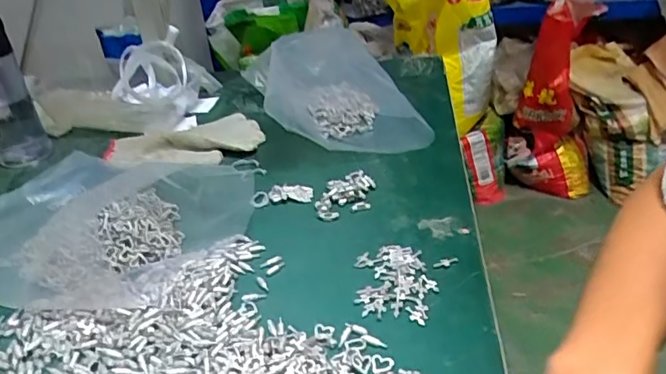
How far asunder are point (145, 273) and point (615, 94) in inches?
67.60

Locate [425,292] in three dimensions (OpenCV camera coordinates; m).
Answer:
(0.073, 0.084, 0.425)

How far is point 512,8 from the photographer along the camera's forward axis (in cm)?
174.7

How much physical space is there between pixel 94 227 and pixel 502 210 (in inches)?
58.76

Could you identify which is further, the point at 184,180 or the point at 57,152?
the point at 57,152

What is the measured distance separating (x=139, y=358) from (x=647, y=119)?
5.771 feet

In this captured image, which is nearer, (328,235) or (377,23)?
(328,235)

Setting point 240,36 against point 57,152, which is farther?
point 240,36

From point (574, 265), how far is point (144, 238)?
137.5cm

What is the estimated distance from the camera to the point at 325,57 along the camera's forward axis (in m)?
0.801

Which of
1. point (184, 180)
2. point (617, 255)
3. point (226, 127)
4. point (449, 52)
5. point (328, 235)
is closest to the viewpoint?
point (617, 255)

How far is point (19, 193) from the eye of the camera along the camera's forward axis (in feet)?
2.005

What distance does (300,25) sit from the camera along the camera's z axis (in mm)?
2242

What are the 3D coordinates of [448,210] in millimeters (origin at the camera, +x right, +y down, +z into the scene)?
(112, 23, 521)

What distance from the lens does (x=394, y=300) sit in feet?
1.378

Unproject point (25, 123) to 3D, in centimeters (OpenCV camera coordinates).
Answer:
(-43.5, -9.0, 75.8)

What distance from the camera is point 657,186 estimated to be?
37.4 centimetres

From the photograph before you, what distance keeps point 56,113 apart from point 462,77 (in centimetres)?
119.6

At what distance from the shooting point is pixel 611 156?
5.721ft

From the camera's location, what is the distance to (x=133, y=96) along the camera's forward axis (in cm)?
82.1

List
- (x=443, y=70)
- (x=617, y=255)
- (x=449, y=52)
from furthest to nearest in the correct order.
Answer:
(x=449, y=52) > (x=443, y=70) > (x=617, y=255)

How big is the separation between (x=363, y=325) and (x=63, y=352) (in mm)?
229

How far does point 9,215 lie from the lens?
0.584 metres
